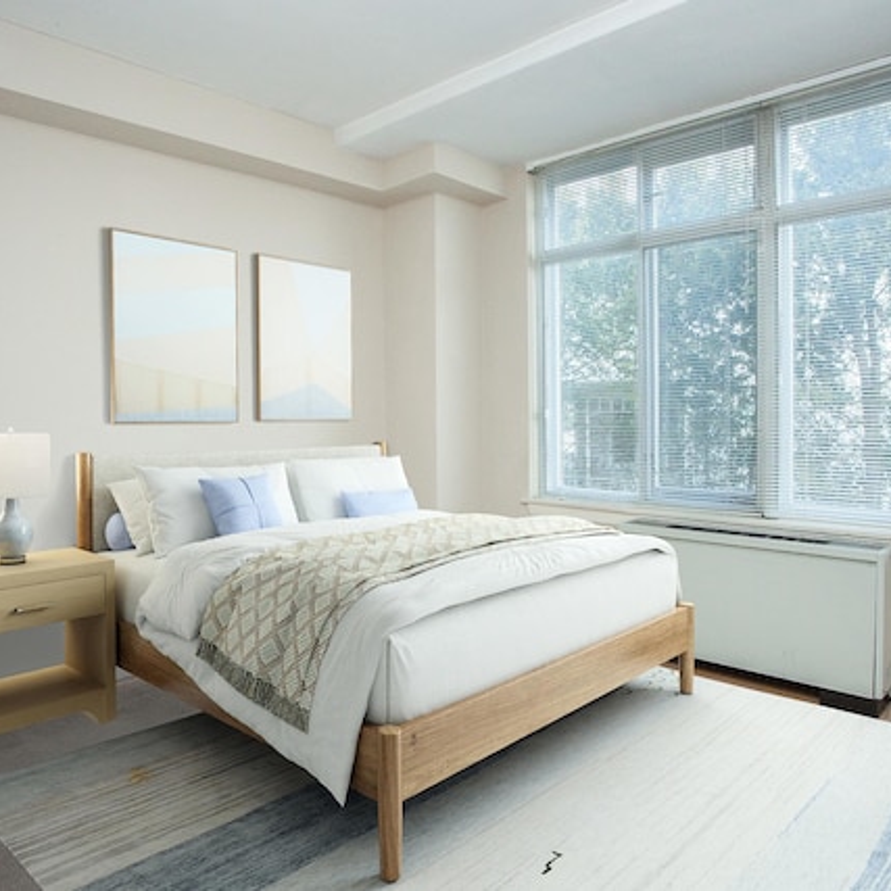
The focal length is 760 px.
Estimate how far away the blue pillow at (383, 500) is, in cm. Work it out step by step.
Edges: (340, 505), (416, 500)
Physical size ~ 37.7 cm
Size in the image = sqrt((416 - 340)**2 + (505 - 500)**2) = 76 px
Depth = focal length * physical size / size in the image = 760 * 37.7 / 76 = 377.0 cm
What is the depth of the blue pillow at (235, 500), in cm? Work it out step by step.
Edges: (207, 508), (276, 497)
Physical size ~ 30.2 cm
Size in the image = sqrt((276 - 207)**2 + (508 - 497)**2) = 70 px
Depth = focal length * physical size / size in the image = 760 * 30.2 / 70 = 327.9 cm
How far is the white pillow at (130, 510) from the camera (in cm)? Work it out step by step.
Edges: (120, 479), (151, 552)
Physical size ~ 35.6 cm
Size in the image = sqrt((151 - 120)**2 + (552 - 479)**2) = 79 px
Depth = focal length * physical size / size in the image = 760 * 35.6 / 79 = 342.5 cm
